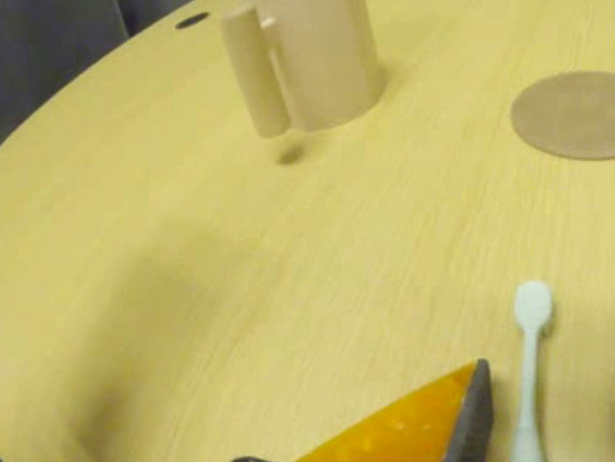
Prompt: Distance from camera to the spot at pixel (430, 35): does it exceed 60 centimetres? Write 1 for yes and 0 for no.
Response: 0

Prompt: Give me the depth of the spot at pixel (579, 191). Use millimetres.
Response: 196 millimetres

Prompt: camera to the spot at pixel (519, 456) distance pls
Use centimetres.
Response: 12.8 centimetres

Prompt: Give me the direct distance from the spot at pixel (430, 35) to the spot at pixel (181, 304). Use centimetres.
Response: 32.0 centimetres

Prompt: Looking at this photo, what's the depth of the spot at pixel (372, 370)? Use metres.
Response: 0.180 metres

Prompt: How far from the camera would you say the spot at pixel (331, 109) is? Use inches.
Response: 12.0 inches

